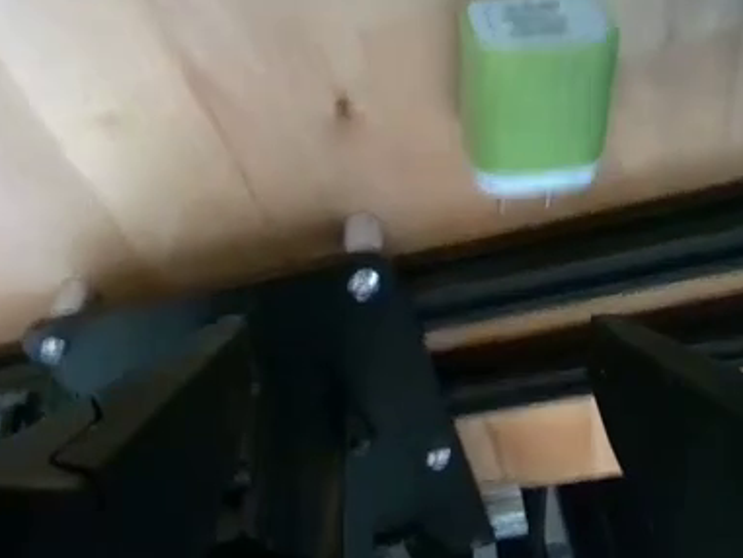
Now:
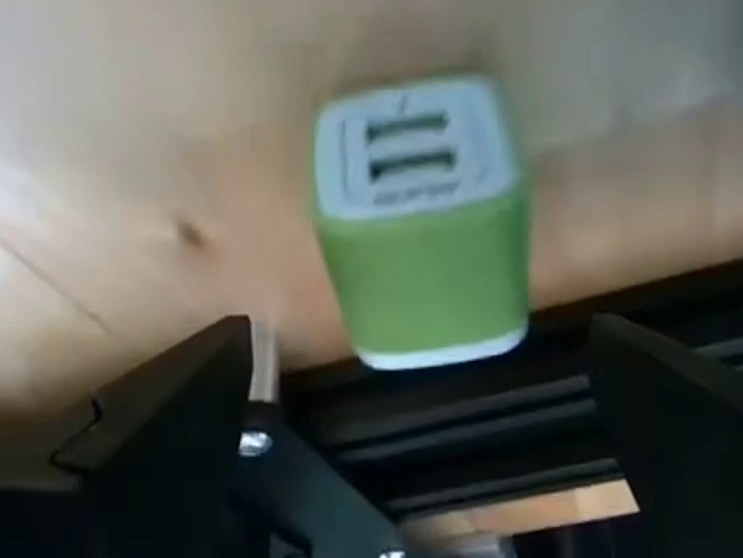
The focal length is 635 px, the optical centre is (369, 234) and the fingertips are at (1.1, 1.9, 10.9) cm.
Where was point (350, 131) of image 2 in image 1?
[493, 11]
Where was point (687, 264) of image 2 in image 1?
[711, 178]
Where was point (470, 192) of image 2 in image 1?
[576, 37]
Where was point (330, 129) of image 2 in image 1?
[477, 11]
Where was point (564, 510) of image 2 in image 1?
[581, 445]
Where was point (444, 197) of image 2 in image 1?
[559, 38]
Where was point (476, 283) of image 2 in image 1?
[573, 114]
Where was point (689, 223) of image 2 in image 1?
[714, 138]
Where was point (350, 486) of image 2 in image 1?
[428, 358]
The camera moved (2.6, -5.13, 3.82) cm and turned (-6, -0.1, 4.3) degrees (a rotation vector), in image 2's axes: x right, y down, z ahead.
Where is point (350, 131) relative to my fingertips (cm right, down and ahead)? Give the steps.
Match in image 1: (493, 11)
Lens distortion: small
Corrected for the turn = (493, 11) rotated by (6, 0.1, -4.3) degrees = (479, -76)
Parallax in y = -76 − 131 = -207 px
Pixels from centre = -76 − 234 = -310 px
Depth = (focal length × move down − pixels from centre × move ahead) ÷ parallax = (635 × (-5.13) − (-310) × 3.82) ÷ (-207) = (-3257.55 − (-1184.2)) ÷ (-207) = -2073.35 ÷ (-207) = 10.0 cm
Right of the camera = (x − centre x) × depth ÷ focal length = (350 − 369) × 10.0 ÷ 635 = -0.3 cm
Down from the camera = (y − centre y) × depth ÷ focal length = (131 − 234) × 10.0 ÷ 635 = -1.6 cm
Offset = (right, down, depth) − fingertips = (-0.3, -1.6, 10.0) − (1.1, 1.9, 10.9) = (-1.4, -3.5, -0.9) cm
Would the fingertips close on that exact spot? no
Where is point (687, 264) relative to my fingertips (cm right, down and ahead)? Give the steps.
Match in image 1: (711, 178)
Lens distortion: small
Corrected for the turn = (711, 178) rotated by (6, 0.1, -4.3) degrees = (711, 84)
Parallax in y = 84 − 264 = -180 px
Pixels from centre = 84 − 234 = -150 px
Depth = (focal length × move down − pixels from centre × move ahead) ÷ parallax = (635 × (-5.13) − (-150) × 3.82) ÷ (-180) = (-3257.55 − (-573)) ÷ (-180) = -2684.55 ÷ (-180) = 14.9 cm
Right of the camera = (x − centre x) × depth ÷ focal length = (687 − 369) × 14.9 ÷ 635 = 7.5 cm
Down from the camera = (y − centre y) × depth ÷ focal length = (264 − 234) × 14.9 ÷ 635 = 0.7 cm
Offset = (right, down, depth) − fingertips = (7.5, 0.7, 14.9) − (1.1, 1.9, 10.9) = (6.4, -1.2, 4.0) cm
Would the fingertips close on that exact spot? no
